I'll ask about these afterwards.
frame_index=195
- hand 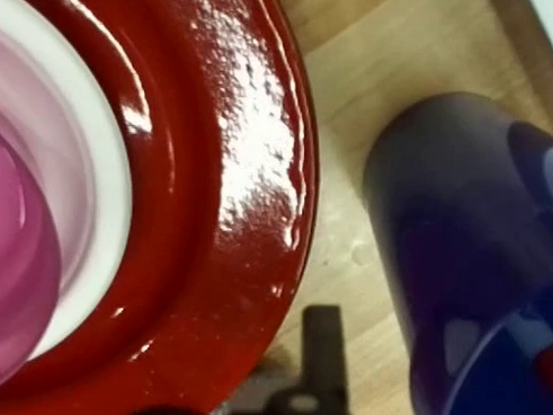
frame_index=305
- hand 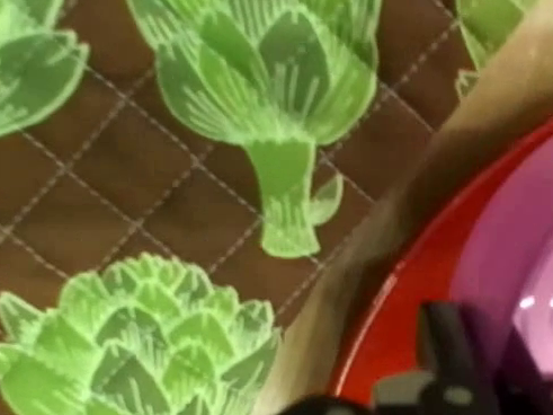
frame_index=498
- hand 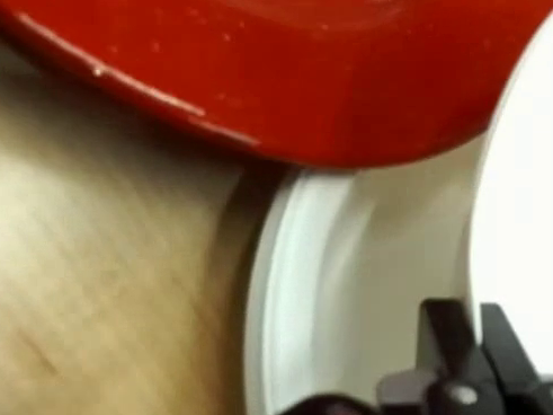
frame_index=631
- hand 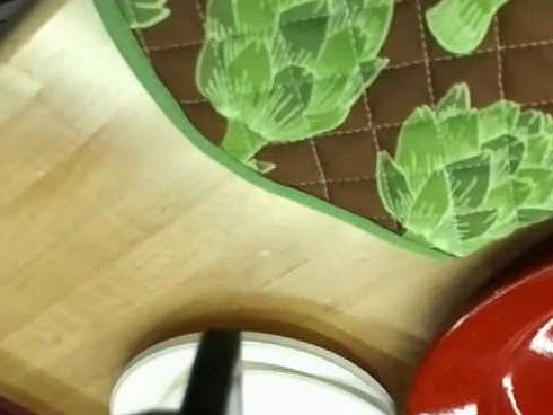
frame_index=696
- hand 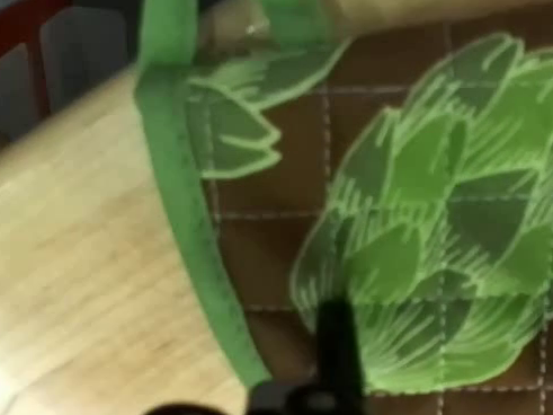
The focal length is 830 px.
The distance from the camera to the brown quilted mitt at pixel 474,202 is 5.9 in.
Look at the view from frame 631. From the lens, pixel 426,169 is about 11.3 in away.
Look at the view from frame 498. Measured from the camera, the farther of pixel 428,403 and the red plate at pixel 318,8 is the red plate at pixel 318,8.
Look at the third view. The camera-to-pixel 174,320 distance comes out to 7.0 in.
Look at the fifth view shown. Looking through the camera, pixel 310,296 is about 6.1 in away.
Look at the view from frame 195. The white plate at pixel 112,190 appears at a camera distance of 10.9 in.
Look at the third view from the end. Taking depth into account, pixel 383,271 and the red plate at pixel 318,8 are 2.5 in apart.
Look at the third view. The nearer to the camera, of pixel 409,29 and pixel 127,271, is pixel 127,271.
